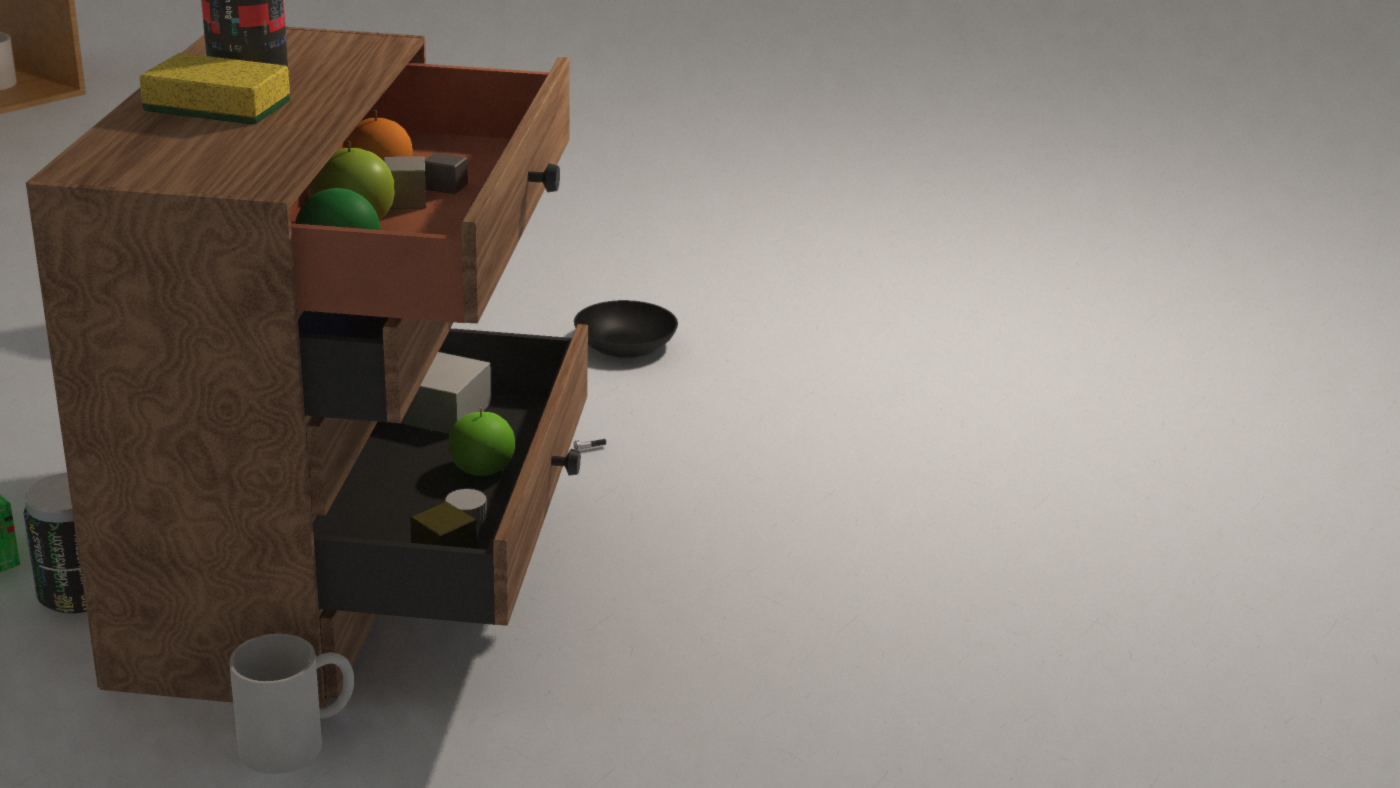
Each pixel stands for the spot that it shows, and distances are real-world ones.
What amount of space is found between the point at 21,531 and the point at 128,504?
414 millimetres

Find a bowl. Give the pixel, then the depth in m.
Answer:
[627, 327], 2.500 m

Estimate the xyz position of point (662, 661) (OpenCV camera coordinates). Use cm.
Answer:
(-3.7, 26.7, 184.1)

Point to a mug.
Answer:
(284, 705)

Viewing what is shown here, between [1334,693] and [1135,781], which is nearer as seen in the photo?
[1135,781]

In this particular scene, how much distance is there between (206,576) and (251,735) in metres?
0.153

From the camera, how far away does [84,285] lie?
1566mm

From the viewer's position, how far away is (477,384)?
2027 millimetres

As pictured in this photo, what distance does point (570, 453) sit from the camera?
186.4cm

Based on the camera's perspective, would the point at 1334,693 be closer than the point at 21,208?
Yes

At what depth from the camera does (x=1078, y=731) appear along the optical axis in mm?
1765

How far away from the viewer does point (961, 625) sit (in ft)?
6.284

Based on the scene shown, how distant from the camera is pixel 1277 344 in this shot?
2.545 meters

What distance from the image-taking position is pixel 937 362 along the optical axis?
8.062 ft

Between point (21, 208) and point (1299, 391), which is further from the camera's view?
point (21, 208)

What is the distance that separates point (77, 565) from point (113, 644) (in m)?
0.143

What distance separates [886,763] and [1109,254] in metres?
1.307

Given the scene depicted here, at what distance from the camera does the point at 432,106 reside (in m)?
1.946

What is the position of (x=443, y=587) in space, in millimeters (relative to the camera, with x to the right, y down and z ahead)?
(-234, 177, 1685)
